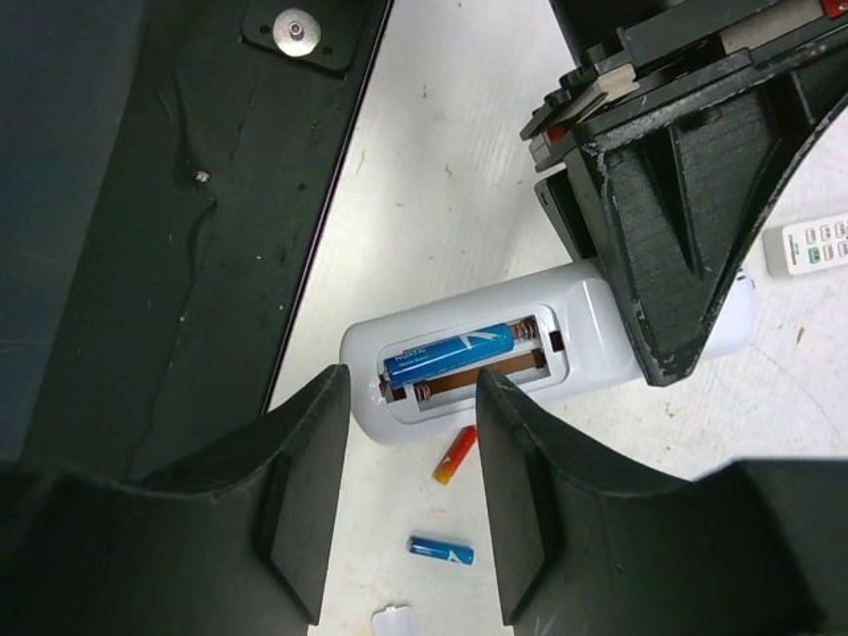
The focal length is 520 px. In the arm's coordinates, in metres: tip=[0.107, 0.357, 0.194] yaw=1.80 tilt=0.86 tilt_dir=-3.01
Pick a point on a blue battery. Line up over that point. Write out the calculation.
Blue battery: at (416, 365)
Where the gripper would land: (404, 372)
Gap right in the picture: about 0.004 m
Gap up in the picture: about 0.002 m
Picture right, in the arm's axes = (cos(yaw), sin(yaw)) = (cos(1.80), sin(1.80)) = (-0.227, 0.974)
Picture up, in the arm's axes = (-sin(yaw), cos(yaw)) = (-0.974, -0.227)
Move = gap right * picture right + gap up * picture up = 0.004 * (-0.227, 0.974) + 0.002 * (-0.974, -0.227) = (-0.003, 0.003) m
New position = tip + move = (0.107, 0.357) + (-0.003, 0.003) = (0.104, 0.360) m
Distance to move = sqrt((-0.003)^2 + 0.003^2) = 0.004 m
Lined up to begin with (within 0.02 m)? 0.004 < 0.02, so yes
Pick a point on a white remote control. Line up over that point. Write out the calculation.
White remote control: at (808, 245)
Where the gripper would land: (404, 372)
Gap right in the picture: about 0.288 m
Gap up in the picture: about 0.066 m
Picture right, in the arm's axes = (cos(yaw), sin(yaw)) = (cos(1.80), sin(1.80)) = (-0.227, 0.974)
Picture up, in the arm's axes = (-sin(yaw), cos(yaw)) = (-0.974, -0.227)
Move = gap right * picture right + gap up * picture up = 0.288 * (-0.227, 0.974) + 0.066 * (-0.974, -0.227) = (-0.130, 0.266) m
New position = tip + move = (0.107, 0.357) + (-0.130, 0.266) = (-0.023, 0.623) m
Distance to move = sqrt((-0.130)^2 + 0.266^2) = 0.296 m
Lined up to begin with (within 0.02 m)? 0.296 >= 0.02, so no
